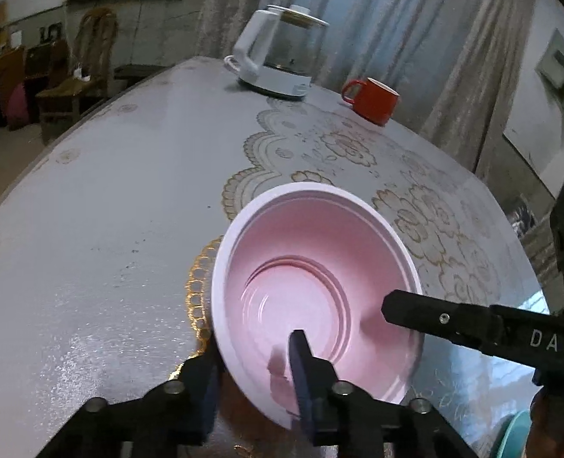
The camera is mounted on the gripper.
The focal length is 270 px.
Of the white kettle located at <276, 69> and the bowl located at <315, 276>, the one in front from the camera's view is the bowl.
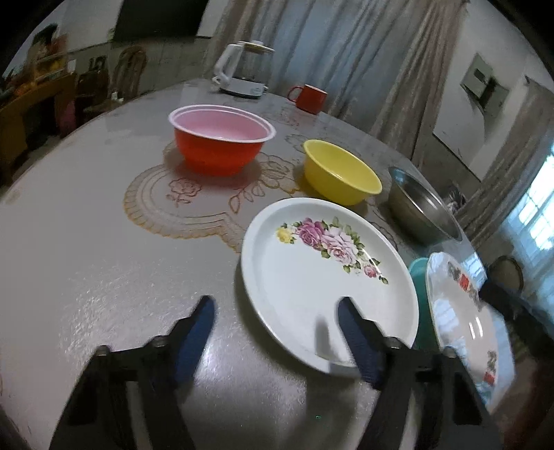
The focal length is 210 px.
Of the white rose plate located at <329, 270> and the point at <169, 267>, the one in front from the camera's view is the point at <169, 267>.
